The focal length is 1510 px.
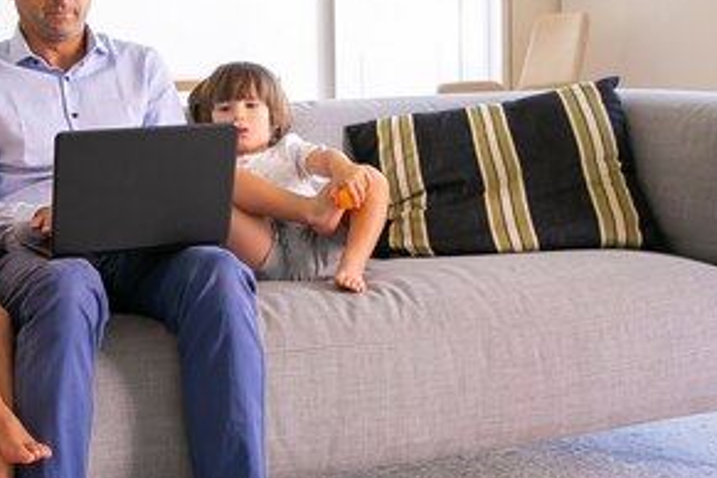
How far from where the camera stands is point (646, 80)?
5312mm

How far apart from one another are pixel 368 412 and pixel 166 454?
1.07 ft

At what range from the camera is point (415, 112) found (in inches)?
119

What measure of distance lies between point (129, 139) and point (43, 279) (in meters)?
0.23

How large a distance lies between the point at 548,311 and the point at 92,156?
2.61 feet

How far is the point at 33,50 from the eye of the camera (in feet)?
8.19

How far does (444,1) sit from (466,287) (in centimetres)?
423

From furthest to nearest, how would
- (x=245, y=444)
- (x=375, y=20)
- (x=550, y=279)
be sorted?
(x=375, y=20), (x=550, y=279), (x=245, y=444)

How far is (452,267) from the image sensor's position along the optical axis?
2.57 metres

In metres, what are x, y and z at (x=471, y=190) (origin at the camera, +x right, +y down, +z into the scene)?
(0.21, -0.09, 2.81)

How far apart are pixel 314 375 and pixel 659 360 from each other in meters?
0.62

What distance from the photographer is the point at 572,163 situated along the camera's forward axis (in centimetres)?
284

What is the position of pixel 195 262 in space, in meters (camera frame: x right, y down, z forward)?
(-0.23, 0.03, 2.17)

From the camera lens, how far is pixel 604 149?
112 inches

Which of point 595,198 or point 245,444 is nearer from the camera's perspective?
point 245,444

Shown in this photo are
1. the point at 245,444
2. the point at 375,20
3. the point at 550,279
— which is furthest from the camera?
the point at 375,20

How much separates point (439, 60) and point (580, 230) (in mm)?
3836

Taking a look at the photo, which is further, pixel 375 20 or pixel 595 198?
pixel 375 20

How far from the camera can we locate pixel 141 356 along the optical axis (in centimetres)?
214

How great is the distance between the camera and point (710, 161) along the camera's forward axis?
2698 mm

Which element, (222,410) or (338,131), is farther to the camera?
(338,131)

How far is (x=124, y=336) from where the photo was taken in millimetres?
2155

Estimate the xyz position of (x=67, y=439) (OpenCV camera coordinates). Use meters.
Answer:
(-0.39, 0.27, 2.00)
